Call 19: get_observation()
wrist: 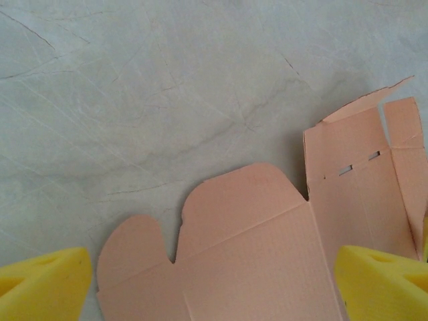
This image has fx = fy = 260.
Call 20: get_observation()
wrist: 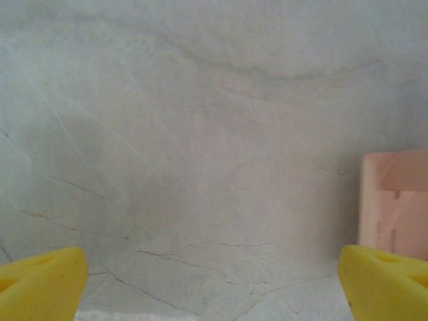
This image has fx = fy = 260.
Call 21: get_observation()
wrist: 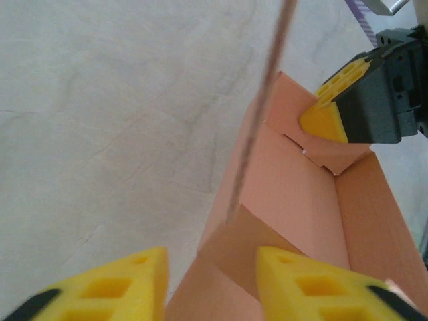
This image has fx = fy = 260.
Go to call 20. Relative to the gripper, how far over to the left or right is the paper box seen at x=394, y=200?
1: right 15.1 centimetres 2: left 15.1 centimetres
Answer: 1
